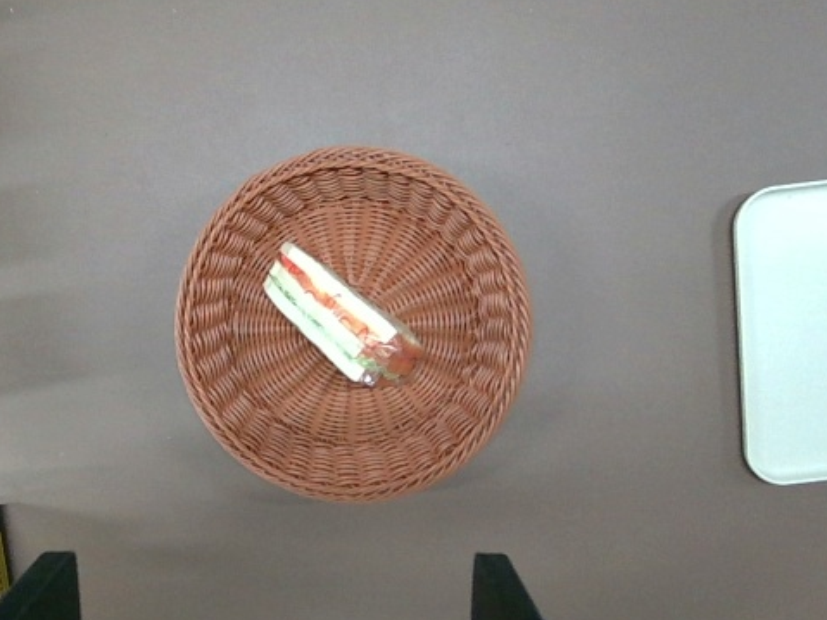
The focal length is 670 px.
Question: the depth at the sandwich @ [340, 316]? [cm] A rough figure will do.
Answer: 51 centimetres

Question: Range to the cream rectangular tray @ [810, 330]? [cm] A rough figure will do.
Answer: 59 centimetres

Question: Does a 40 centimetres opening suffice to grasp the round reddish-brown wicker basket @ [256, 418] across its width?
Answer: yep

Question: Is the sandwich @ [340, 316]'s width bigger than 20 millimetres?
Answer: yep

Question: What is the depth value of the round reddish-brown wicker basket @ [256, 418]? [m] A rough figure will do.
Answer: 0.60 metres

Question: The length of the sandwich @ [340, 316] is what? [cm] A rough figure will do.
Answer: 14 centimetres

